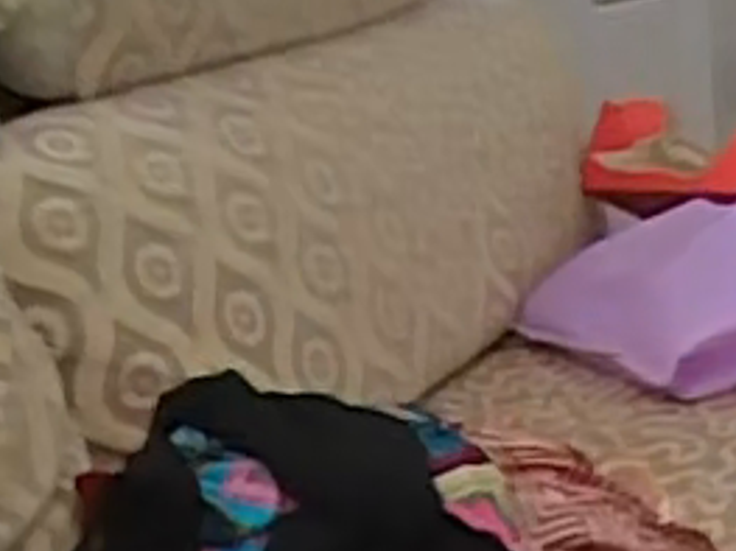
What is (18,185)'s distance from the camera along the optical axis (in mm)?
1034

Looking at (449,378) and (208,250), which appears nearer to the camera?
(208,250)

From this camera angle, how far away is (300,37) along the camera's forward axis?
1.200 meters

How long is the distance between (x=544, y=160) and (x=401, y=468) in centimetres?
57.8

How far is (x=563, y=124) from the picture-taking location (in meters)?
1.317

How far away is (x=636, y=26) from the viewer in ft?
4.608

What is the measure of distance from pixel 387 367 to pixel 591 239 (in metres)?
0.269

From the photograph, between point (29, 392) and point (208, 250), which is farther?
point (208, 250)

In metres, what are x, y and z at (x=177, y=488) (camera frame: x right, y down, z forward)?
(-0.096, 0.108, 0.809)

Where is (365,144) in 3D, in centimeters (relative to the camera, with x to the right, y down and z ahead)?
(-0.2, -9.7, 119.9)

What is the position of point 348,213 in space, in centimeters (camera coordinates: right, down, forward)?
(-1.4, -4.5, 118.1)

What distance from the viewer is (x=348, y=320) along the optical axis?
3.806 feet

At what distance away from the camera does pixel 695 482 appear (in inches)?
40.29

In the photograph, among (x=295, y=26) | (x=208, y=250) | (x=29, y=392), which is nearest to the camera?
(x=29, y=392)

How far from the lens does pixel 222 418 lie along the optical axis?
2.770 ft

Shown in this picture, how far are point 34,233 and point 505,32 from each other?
1.349ft

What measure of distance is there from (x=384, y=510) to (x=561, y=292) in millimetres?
567

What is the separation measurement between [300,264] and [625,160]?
35.5 cm

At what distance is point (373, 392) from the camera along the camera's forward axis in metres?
1.172

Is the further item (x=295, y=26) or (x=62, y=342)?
(x=295, y=26)

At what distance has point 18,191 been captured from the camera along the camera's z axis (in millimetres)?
1029

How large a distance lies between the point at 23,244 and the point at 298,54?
292 mm

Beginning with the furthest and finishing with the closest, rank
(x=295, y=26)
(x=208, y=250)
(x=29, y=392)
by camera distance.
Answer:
(x=295, y=26) > (x=208, y=250) > (x=29, y=392)
